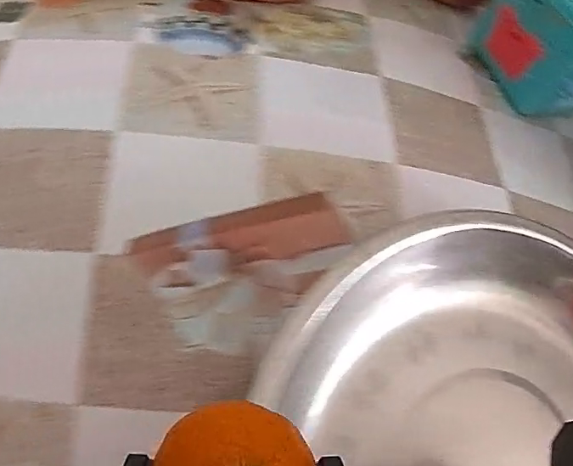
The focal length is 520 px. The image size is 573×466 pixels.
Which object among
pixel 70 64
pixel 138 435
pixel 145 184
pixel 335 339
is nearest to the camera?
pixel 138 435

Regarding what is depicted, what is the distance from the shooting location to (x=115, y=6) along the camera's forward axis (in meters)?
0.270

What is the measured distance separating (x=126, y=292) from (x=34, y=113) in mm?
104

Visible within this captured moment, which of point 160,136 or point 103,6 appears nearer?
point 160,136

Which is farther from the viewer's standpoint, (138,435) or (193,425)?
(138,435)

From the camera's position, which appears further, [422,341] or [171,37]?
[171,37]

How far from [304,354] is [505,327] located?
109 mm

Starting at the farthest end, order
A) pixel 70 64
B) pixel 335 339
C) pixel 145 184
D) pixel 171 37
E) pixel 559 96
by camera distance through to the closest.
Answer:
pixel 559 96 > pixel 171 37 > pixel 70 64 > pixel 145 184 > pixel 335 339

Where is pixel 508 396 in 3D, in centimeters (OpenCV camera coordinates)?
(10.1, 6.9, 21.1)

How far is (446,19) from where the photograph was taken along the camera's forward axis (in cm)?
33.6

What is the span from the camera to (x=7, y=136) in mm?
215

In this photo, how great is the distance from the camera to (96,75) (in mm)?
240

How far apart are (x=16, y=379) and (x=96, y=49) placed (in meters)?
0.171

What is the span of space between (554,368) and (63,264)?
0.226m

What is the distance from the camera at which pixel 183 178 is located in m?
0.223

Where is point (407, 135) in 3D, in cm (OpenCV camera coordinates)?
(6.3, -5.2, 26.5)

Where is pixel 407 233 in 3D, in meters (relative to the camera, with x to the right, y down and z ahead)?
(0.046, -0.001, 0.197)

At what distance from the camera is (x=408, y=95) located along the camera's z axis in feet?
0.923

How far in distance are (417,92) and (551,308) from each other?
13.7 cm

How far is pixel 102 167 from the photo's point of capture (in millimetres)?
217

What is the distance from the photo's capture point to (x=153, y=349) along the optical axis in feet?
0.611

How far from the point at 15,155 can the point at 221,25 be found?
133 millimetres

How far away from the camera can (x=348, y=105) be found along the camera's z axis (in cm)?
26.5
